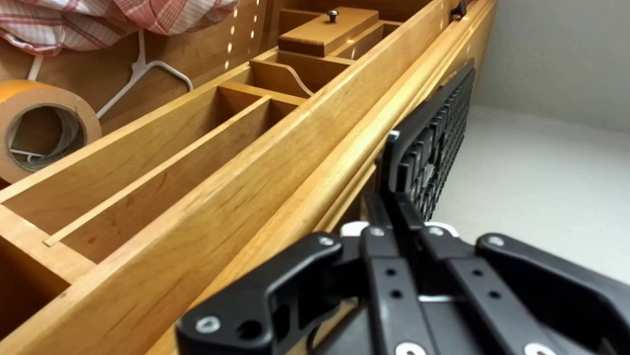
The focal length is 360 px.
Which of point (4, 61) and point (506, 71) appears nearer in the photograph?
point (4, 61)

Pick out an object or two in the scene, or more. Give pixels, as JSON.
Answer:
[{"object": "keyboard", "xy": [437, 137]}]

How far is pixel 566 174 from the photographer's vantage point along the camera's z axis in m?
0.664

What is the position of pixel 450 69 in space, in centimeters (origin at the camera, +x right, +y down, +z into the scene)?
(16.0, -13.2, 43.5)

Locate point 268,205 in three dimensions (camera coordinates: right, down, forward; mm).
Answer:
(-32, 17, 231)

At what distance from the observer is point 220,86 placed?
1.523 ft

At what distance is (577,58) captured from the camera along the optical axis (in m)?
0.727

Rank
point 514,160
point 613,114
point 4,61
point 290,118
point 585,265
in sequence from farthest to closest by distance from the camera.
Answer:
point 613,114
point 514,160
point 585,265
point 4,61
point 290,118

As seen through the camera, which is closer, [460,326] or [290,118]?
[460,326]

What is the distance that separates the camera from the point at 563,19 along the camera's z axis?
0.700 m

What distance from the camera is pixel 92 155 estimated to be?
345mm

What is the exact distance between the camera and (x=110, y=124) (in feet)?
1.714

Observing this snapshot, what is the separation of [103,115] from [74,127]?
0.068 meters

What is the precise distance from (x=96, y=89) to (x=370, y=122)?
40.1 centimetres

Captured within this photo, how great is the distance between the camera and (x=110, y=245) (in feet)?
0.960

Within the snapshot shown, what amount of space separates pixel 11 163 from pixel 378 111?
1.252 ft

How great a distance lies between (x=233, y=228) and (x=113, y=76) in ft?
1.367

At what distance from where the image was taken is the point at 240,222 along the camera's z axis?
0.697 feet
